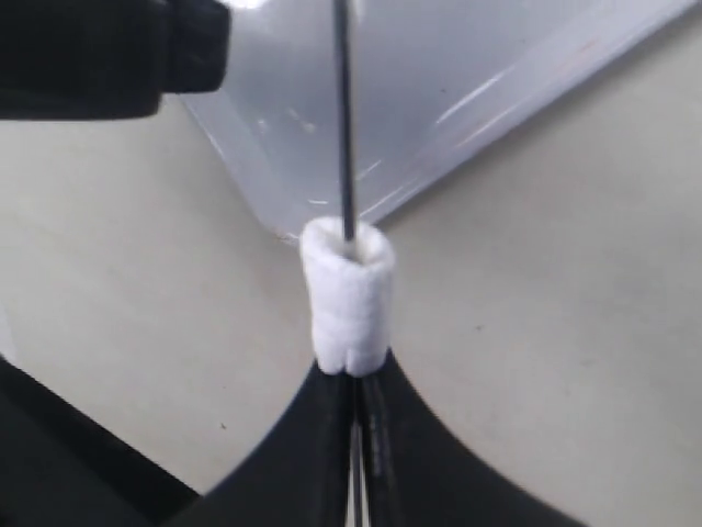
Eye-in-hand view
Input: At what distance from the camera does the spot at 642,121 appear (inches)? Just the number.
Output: 7.0
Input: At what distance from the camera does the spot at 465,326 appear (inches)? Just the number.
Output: 8.4
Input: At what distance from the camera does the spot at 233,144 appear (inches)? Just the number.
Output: 9.4
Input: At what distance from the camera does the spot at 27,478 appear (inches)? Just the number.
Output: 14.8
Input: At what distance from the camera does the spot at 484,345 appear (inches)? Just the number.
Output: 8.4
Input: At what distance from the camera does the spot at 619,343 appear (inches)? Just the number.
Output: 7.6
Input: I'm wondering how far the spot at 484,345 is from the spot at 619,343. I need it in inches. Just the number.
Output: 1.9
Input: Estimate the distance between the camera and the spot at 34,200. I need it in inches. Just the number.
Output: 11.7
